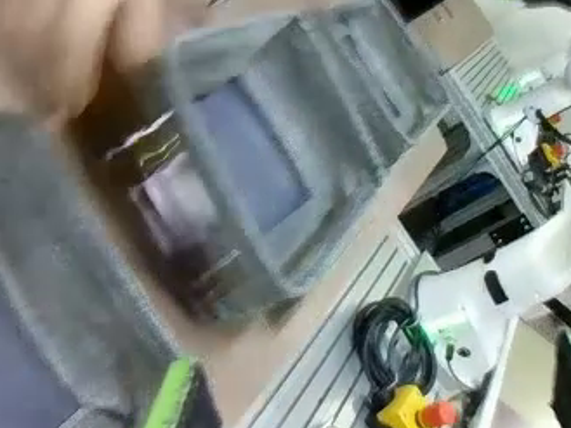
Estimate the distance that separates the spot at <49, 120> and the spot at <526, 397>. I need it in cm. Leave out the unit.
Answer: 93.7
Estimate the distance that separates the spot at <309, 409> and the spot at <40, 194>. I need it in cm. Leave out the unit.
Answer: 49.6
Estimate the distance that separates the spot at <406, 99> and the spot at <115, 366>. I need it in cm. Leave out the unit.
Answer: 74.9
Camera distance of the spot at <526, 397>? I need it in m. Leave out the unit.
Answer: 1.051
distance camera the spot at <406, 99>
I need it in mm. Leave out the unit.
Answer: 1029
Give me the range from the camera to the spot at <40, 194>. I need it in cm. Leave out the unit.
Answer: 39.0
